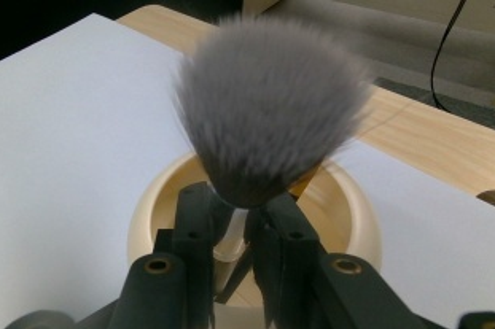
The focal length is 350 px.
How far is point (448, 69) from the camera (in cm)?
133.2
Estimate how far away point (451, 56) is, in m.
1.375
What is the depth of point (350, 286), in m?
0.063
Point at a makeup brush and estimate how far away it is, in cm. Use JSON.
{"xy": [265, 112], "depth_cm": 6.7}
